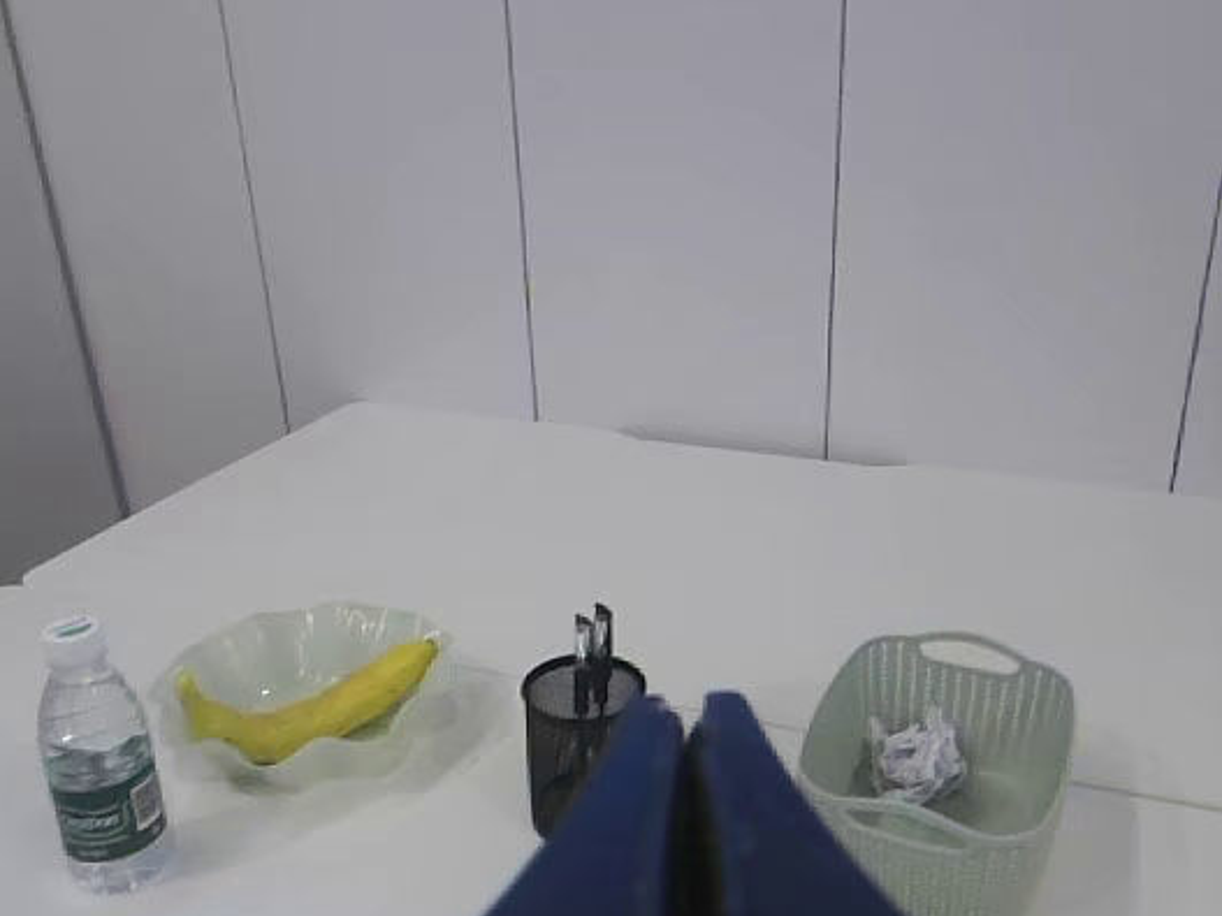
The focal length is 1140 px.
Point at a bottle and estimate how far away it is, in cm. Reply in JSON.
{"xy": [93, 729], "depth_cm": 69.4}
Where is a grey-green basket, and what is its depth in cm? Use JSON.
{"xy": [958, 863], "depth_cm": 63.6}
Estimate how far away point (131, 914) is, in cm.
70.1
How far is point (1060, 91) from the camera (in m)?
1.138
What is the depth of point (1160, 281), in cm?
118.6
